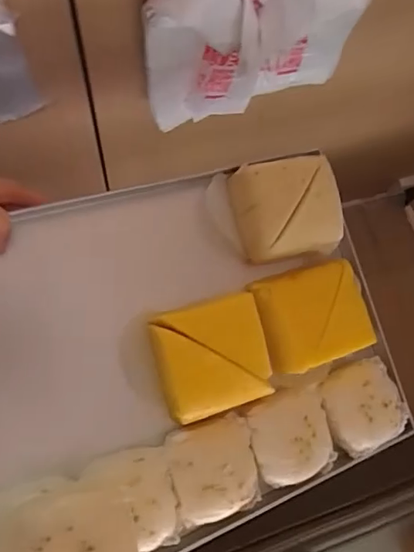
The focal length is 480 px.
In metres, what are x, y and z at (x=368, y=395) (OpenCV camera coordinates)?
(0.166, 0.122, 0.512)

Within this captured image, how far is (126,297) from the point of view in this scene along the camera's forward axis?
569 millimetres

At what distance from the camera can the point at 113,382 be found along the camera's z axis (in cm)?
59.9

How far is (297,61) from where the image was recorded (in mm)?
635

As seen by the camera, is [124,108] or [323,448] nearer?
[323,448]

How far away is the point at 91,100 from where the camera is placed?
65.5 cm

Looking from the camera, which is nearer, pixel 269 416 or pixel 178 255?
pixel 269 416

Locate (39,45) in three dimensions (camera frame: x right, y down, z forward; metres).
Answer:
(-0.198, -0.274, 0.544)

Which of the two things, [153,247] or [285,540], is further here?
[285,540]

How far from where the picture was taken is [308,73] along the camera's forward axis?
2.188ft

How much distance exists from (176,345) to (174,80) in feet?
1.112

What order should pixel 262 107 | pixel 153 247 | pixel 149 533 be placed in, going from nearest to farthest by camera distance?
pixel 149 533
pixel 153 247
pixel 262 107

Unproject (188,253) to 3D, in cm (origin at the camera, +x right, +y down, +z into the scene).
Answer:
(-2.1, -2.7, 53.8)

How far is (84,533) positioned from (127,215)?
0.954 ft

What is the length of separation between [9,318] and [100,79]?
324mm

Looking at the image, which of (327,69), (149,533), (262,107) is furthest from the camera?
(262,107)

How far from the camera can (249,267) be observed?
540mm

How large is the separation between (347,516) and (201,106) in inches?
29.71

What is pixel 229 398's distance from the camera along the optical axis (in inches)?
17.88

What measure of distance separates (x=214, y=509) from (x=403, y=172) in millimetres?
1337

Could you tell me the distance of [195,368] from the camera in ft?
1.454

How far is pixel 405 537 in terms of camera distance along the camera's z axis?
0.848 meters

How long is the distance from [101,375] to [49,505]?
216 mm
